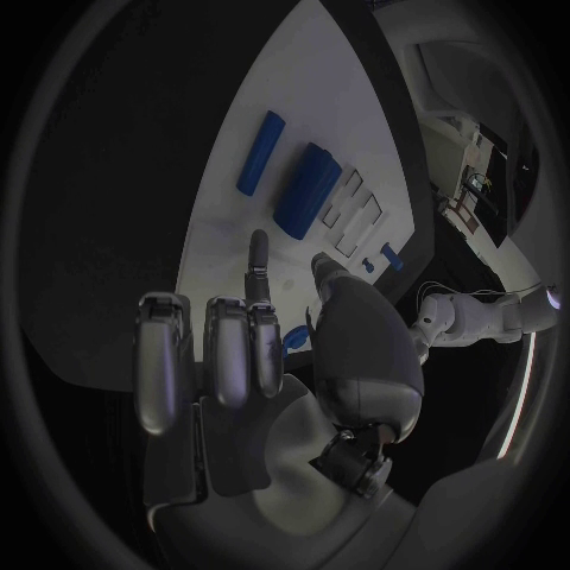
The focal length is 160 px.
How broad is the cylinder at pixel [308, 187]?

3.0 cm

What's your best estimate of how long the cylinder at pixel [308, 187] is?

5.9 cm

